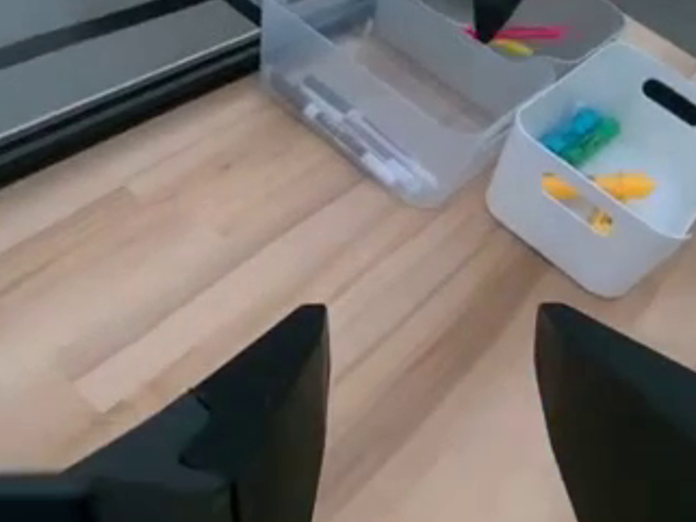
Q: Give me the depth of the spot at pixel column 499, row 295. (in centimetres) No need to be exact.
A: 47 cm.
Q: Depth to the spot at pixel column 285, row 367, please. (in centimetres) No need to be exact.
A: 8 cm.
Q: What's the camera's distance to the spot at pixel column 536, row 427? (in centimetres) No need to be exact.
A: 41 cm.
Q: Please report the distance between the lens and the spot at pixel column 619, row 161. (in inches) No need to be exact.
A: 23 in.
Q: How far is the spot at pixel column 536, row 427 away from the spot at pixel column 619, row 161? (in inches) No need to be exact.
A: 11 in.
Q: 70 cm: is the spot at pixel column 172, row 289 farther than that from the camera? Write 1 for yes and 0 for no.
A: 0
